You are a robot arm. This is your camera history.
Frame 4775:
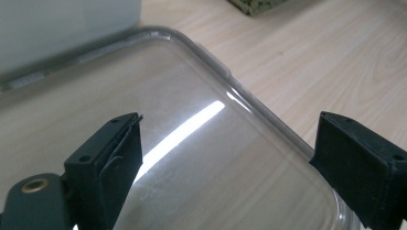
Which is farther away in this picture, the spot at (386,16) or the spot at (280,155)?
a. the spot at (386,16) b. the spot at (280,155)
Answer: a
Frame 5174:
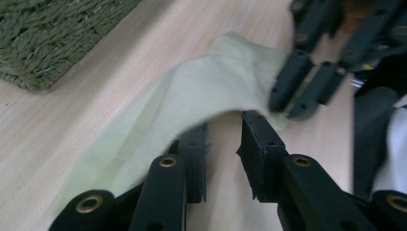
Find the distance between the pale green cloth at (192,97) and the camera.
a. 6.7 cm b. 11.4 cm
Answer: b
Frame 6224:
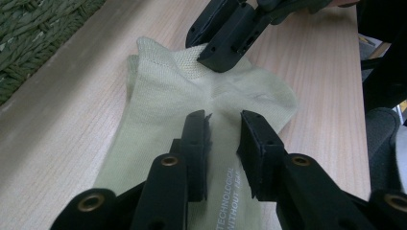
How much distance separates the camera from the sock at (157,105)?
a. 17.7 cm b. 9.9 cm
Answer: b
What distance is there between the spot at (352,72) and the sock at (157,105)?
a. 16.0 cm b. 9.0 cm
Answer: a
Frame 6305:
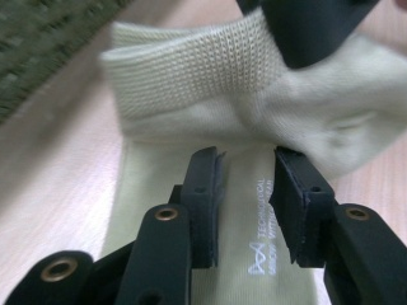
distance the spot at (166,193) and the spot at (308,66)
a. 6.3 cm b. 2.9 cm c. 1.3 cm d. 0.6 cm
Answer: a
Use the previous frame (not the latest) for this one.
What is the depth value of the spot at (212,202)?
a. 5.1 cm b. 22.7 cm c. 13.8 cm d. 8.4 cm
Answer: d
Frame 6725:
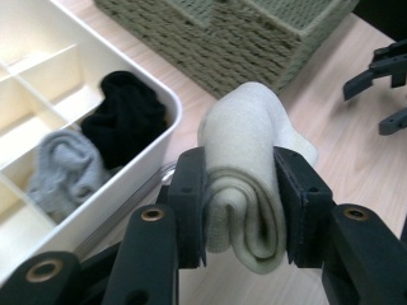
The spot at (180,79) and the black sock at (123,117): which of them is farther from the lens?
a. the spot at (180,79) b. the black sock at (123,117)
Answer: a
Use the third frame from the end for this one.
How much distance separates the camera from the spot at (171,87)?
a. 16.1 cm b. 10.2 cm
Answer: b
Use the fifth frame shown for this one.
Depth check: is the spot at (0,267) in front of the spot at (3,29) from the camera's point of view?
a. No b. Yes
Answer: b
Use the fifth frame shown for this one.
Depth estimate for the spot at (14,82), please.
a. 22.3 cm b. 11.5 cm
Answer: a
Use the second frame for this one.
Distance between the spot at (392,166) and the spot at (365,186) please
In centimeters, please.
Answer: 2.9 cm.
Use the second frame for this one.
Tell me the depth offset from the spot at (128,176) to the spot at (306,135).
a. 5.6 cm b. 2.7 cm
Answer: a
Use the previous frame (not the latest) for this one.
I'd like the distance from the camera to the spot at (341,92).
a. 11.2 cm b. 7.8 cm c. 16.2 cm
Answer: b
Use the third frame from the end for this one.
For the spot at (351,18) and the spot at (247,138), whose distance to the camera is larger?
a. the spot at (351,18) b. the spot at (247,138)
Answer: a
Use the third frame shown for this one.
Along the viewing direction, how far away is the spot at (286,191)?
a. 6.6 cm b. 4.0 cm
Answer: a
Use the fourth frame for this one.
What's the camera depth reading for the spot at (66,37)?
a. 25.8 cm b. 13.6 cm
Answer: b
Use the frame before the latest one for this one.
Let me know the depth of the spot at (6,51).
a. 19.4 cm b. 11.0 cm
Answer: b
